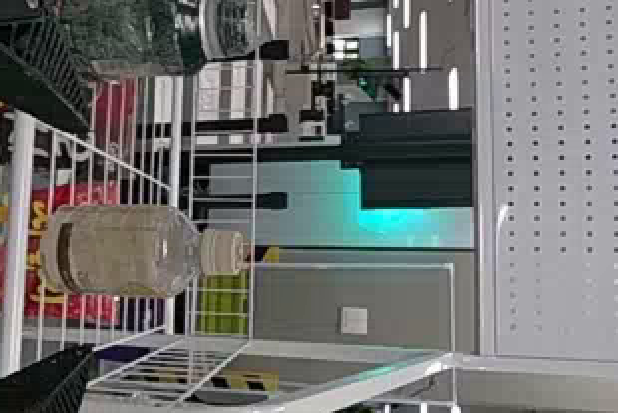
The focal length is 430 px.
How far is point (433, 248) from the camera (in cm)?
204.3
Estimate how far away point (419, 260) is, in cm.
204.2
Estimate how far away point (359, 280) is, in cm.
207.6
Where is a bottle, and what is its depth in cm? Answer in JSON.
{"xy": [124, 250], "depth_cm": 27.0}
